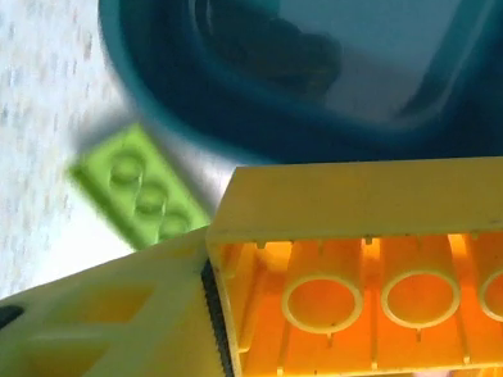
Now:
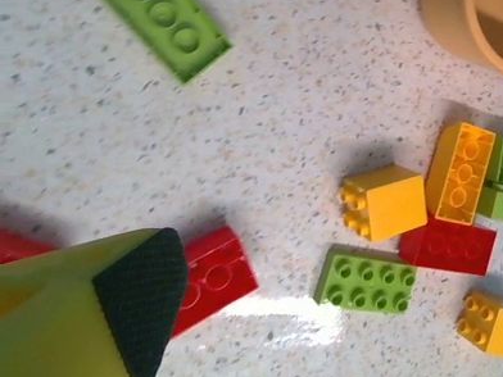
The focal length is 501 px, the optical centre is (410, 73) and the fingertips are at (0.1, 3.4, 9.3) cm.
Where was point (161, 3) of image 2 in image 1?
[148, 188]
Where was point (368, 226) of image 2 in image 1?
out of view
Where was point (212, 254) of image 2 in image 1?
out of view
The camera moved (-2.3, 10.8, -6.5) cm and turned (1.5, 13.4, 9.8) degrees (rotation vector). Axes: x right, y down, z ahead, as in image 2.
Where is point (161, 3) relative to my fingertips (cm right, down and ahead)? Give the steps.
Same point in image 1: (148, 188)
Lens distortion: small
With the camera's turn undone = (148, 188) rotated by (-1.5, -13.4, -9.8) degrees = (3, 284)
Shift in y = 284 - 3 = 281 px
Pixels from centre = 284 - 73 = 211 px
Depth = (focal length * move down - pixels from centre * move ahead) / shift = (501 * 10.8 - 211 * (-6.5)) / 281 = (5410.8 - (-1371.5)) / 281 = 6782.3 / 281 = 24.1 cm
Right of the camera = (x - centre x) * depth / focal length = (161 - 410) * 24.1 / 501 = -12.0 cm
Down from the camera = (y - centre y) * depth / focal length = (3 - 73) * 24.1 / 501 = -3.4 cm
Offset = (right, down, depth) - fingertips = (-12.0, -3.4, 24.1) - (0.1, 3.4, 9.3) = (-12.1, -6.8, 14.8) cm
Would closing now pinch that exact spot? no
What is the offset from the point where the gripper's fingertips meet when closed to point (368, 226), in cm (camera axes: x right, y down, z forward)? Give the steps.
Same point in image 1: out of view, so can't triangulate
Depth by eye ≈ 28.3 cm
Right of the camera = (x - centre x) * depth / focal length = (368 - 410) * 28.3 / 501 = -2.4 cm
Down from the camera = (y - centre y) * depth / focal length = (226 - 73) * 28.3 / 501 = 8.6 cm
Offset = (right, down, depth) - fingertips = (-2.4, 8.6, 28.3) - (0.1, 3.4, 9.3) = (-2.5, 5.2, 19.0) cm
Would closing now pinch that exact spot? no
